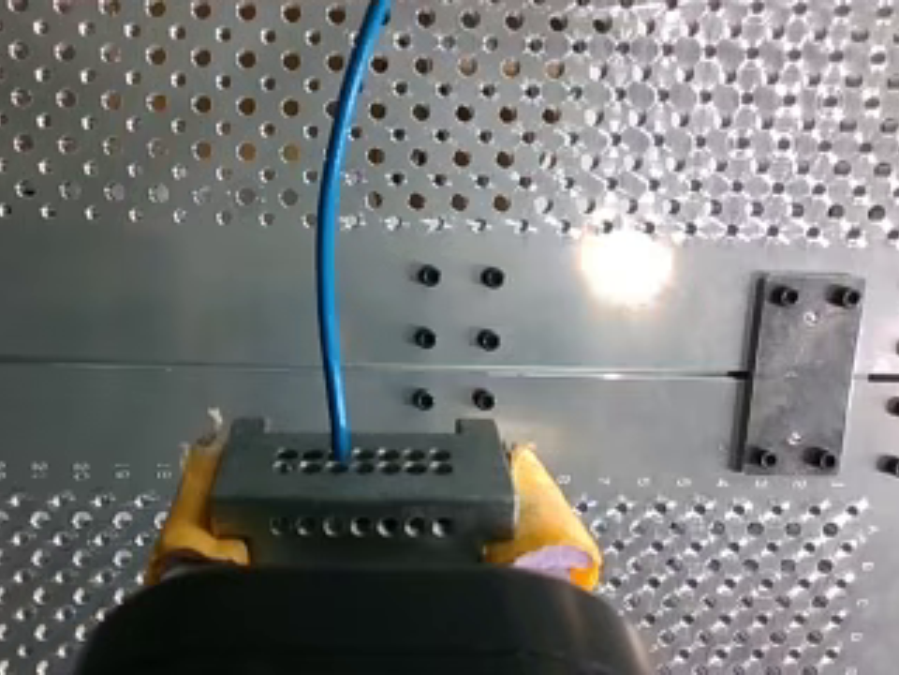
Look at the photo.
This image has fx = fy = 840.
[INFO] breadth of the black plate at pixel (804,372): 0.050 metres
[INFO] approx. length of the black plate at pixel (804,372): 0.097 metres
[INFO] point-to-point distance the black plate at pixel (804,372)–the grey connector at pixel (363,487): 0.373 metres
